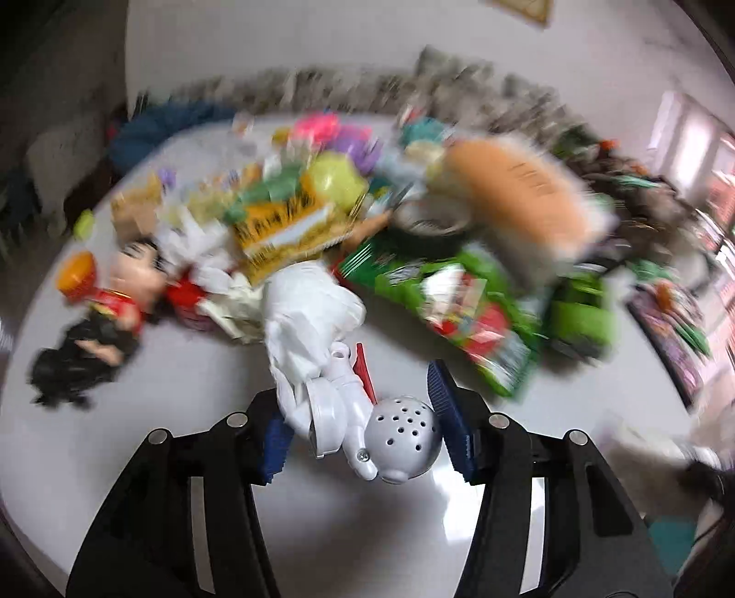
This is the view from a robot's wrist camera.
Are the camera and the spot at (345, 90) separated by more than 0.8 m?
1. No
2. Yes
2. Yes
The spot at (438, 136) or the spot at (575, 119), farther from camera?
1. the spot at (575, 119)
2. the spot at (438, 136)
1. the spot at (575, 119)
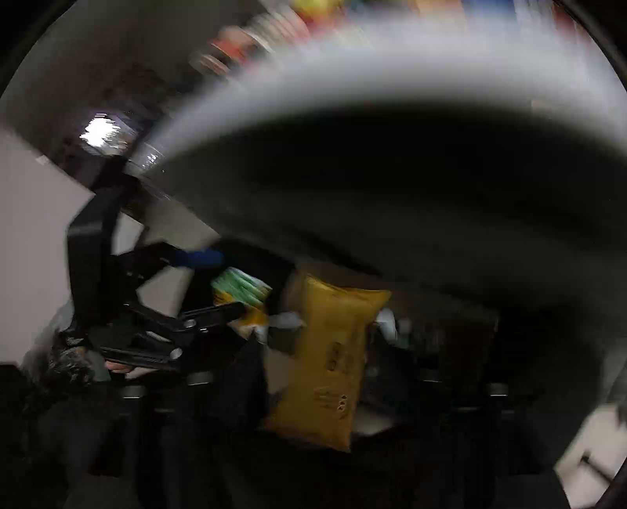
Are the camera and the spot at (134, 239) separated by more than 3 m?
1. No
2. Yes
1. No
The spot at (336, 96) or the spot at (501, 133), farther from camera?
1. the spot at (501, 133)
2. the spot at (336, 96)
2. the spot at (336, 96)
